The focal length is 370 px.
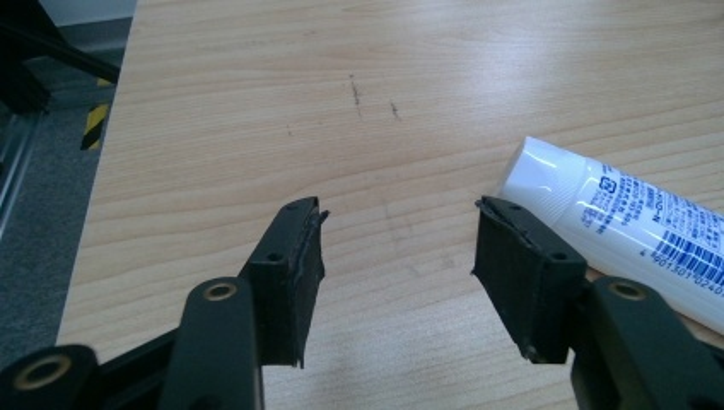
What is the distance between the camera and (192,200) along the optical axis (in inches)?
7.50

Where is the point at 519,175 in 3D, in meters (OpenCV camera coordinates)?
(0.064, -0.012, 0.149)

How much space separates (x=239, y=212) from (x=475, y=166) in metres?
0.125

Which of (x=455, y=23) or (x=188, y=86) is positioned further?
(x=455, y=23)

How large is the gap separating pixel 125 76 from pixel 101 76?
3.950 feet

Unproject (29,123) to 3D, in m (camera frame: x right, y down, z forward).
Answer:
(-1.193, -0.292, 1.320)

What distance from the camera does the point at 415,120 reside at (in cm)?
21.9

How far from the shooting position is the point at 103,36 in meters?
1.228

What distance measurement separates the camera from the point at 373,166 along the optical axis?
20.0 cm

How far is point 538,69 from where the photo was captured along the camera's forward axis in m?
0.244

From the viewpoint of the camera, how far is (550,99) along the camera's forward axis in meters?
0.227

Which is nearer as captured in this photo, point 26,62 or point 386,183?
point 386,183

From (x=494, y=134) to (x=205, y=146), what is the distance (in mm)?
165

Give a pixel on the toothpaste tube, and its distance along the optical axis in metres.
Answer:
[615,212], 0.139 metres

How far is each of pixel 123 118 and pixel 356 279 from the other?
17.9 centimetres

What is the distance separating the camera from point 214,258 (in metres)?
0.171

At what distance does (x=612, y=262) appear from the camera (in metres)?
0.144

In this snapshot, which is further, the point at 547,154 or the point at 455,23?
the point at 455,23
